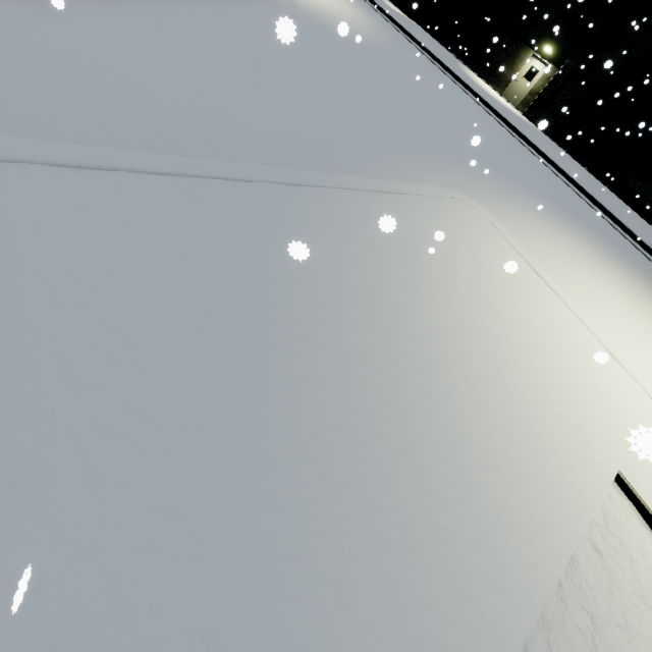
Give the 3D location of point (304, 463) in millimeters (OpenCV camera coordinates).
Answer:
(-159, 997, 2371)

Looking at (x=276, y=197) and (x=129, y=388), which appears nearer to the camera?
(x=129, y=388)

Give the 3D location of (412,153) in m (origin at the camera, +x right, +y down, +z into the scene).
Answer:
(2.15, -4.32, 8.16)

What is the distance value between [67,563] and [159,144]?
14.4 feet

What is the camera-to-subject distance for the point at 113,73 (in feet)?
15.1

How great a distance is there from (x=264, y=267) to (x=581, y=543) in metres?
4.18

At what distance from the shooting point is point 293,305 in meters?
3.20

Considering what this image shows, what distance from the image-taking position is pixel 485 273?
543cm

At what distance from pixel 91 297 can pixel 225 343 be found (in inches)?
39.7

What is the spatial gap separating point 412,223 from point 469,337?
219 centimetres

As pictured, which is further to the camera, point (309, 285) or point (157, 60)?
point (157, 60)

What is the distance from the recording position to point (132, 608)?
161cm

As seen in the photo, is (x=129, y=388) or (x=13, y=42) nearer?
(x=129, y=388)

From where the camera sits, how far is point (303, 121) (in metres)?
6.43

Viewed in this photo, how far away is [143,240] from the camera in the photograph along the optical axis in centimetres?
287

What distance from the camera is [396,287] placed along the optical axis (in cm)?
412

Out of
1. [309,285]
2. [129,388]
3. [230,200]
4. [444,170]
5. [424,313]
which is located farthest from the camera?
[444,170]

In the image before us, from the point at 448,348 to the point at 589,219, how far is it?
13.2 metres

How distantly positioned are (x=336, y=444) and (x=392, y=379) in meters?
0.96

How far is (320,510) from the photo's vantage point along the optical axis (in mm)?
2234

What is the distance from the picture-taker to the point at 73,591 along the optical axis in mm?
1566

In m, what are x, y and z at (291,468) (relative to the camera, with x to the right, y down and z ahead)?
(-0.24, 1.01, 2.32)

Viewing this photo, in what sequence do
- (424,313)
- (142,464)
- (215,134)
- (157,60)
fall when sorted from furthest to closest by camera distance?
(157,60)
(215,134)
(424,313)
(142,464)
